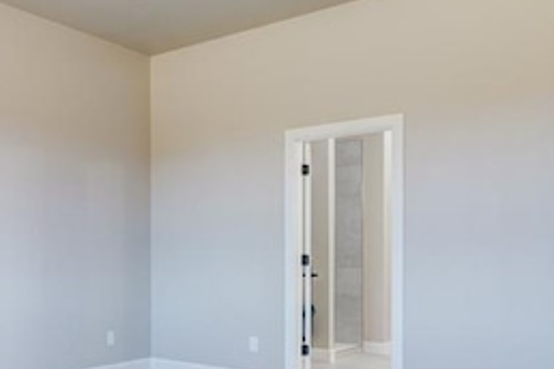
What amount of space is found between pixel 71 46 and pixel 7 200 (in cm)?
152

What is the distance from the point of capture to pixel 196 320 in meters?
5.55

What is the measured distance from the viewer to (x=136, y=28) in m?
5.32

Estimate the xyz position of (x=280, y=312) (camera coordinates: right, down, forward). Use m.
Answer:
(0.00, 1.07, 5.17)

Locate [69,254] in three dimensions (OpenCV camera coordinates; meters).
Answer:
(-1.76, 0.58, 4.98)

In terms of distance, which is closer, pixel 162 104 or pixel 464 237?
pixel 464 237

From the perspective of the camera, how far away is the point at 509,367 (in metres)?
4.26

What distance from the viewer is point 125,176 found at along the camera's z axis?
5678 millimetres

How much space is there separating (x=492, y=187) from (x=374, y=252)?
3124 millimetres

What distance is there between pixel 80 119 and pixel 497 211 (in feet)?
10.8

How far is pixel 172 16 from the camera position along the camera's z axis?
5086 mm

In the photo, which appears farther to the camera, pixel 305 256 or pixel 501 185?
pixel 305 256

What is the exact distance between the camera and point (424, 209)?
4.67 m

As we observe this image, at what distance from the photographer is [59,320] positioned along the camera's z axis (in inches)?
189

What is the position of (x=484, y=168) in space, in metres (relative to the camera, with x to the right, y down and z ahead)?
(1.31, -0.07, 4.51)

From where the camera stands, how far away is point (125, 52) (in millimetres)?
5834

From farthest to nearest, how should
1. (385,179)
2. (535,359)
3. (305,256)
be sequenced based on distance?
(385,179) > (305,256) > (535,359)

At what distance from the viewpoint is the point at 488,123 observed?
4527mm

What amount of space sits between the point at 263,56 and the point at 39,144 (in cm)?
203

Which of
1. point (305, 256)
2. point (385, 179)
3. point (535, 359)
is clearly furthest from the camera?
point (385, 179)

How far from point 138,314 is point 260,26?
9.10ft

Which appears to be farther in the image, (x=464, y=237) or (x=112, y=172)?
(x=112, y=172)

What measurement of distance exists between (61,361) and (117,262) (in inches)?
41.9
